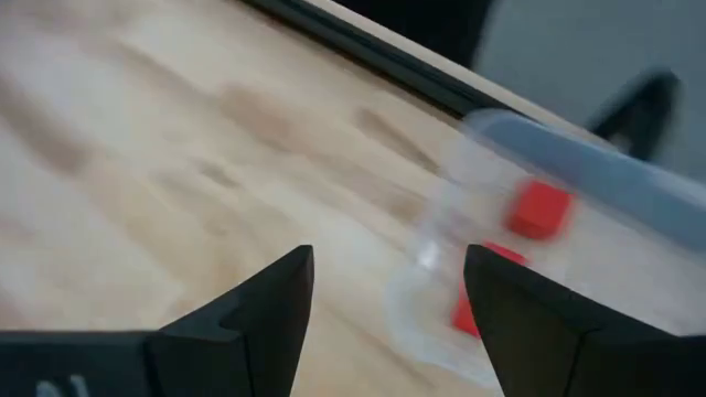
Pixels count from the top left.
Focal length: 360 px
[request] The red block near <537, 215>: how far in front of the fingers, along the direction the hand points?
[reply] 4.8 inches
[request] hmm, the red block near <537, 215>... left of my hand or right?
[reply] right
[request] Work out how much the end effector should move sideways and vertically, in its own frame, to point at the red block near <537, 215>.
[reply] right by 4.2 inches, then down by 1.4 inches
